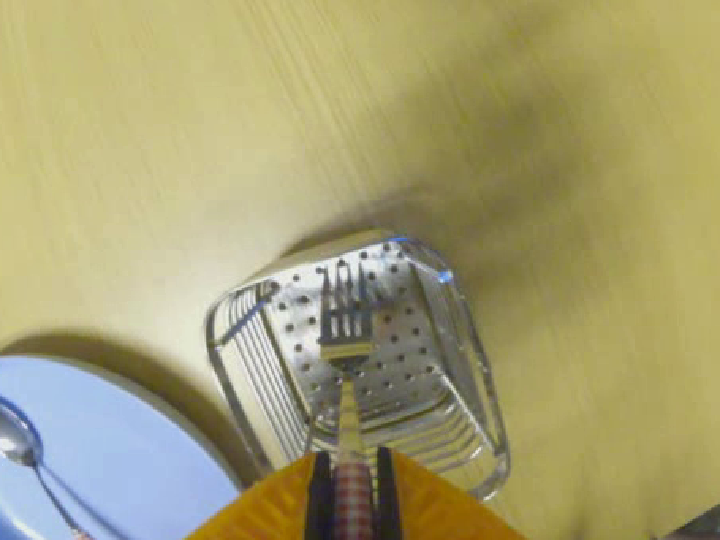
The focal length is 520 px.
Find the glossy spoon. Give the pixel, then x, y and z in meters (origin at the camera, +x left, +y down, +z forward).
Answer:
(27, 460), at (0.187, 0.123, 0.230)

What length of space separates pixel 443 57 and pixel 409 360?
0.555 feet

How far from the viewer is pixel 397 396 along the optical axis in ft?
0.790

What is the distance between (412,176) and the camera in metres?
0.238

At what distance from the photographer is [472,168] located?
0.238 metres

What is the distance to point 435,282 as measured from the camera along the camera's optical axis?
23.5cm

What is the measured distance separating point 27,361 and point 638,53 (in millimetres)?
366

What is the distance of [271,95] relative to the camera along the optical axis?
232mm

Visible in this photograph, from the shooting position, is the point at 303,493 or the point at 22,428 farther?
the point at 22,428

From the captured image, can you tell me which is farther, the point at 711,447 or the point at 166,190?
the point at 711,447

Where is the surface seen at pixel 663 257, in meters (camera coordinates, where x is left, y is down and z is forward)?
(-0.163, -0.007, 0.245)

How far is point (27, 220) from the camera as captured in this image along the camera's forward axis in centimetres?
23.0

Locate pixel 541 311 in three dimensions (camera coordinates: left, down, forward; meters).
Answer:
(-0.090, 0.024, 0.245)

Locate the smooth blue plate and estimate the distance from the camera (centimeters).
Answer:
(135, 444), 23.4 centimeters

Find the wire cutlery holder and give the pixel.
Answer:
(371, 377)

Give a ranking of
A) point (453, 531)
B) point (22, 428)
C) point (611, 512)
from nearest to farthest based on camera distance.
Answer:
point (453, 531), point (22, 428), point (611, 512)

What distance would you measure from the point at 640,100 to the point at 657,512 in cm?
29.2

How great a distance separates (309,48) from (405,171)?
0.085 metres

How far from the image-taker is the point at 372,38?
23.2cm

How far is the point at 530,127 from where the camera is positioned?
0.237 m
